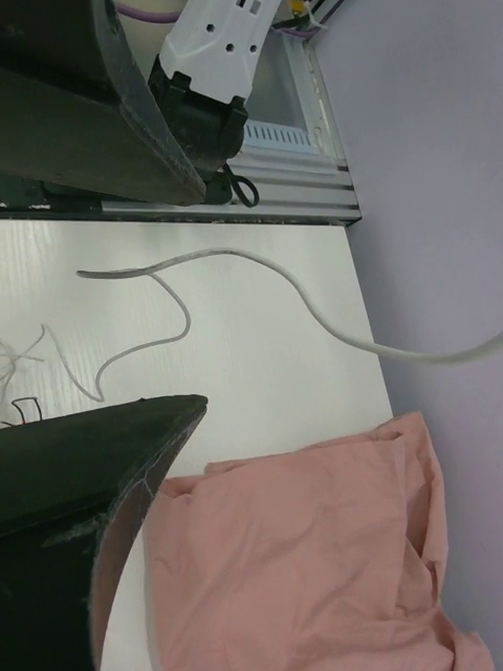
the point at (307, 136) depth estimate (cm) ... 60.1
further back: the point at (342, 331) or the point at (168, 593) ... point at (342, 331)
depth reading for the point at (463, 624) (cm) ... 58.2
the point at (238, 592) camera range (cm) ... 41.2
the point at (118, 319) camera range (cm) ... 41.5
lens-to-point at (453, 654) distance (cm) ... 46.6
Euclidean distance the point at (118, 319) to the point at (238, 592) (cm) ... 26.4
